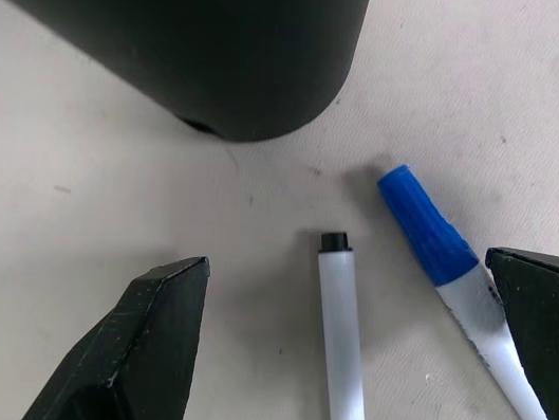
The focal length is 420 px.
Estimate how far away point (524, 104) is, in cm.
12.0
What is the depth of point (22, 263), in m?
0.118
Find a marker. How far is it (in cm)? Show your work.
Position in the image: (463, 285)
Endpoints: (391, 171), (541, 406)
Apparent span = sqrt((541 - 391)^2 + (406 - 171)^2) = 279 px
Actual span: about 6.3 cm
Depth = focal length * actual span / apparent span = 420 * 6.3 / 279 = 9.5 cm
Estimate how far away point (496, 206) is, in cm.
11.7
